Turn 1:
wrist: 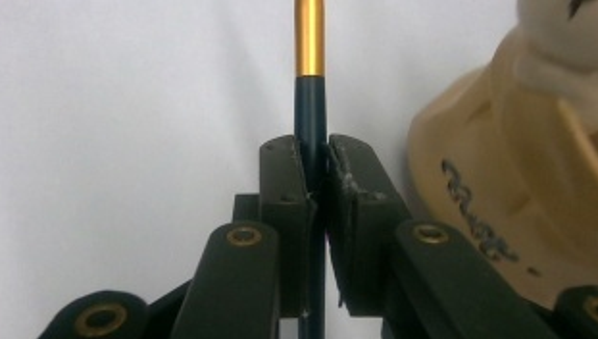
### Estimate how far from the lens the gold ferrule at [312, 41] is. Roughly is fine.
10cm

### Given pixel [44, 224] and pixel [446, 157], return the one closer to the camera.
Pixel [446, 157]

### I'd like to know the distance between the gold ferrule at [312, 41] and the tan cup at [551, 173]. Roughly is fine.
6cm

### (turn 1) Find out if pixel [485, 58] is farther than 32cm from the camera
No

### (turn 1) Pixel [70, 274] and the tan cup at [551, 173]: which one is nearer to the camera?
The tan cup at [551, 173]

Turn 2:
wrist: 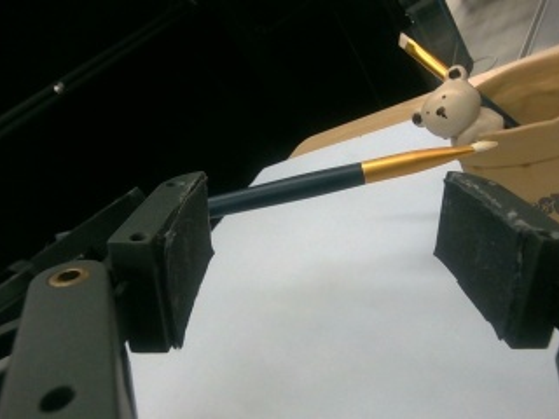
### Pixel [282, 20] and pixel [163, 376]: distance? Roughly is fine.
130cm

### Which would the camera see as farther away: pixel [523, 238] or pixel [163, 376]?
Pixel [163, 376]

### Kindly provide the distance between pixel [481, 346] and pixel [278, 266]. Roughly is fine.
21cm

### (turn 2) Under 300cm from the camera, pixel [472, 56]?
Yes

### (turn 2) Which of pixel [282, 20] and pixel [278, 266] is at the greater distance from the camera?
Pixel [282, 20]

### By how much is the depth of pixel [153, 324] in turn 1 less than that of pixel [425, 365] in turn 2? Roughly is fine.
13cm

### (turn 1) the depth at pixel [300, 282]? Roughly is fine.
8cm

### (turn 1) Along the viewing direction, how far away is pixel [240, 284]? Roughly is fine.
6cm

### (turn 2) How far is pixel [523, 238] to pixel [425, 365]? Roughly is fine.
15cm

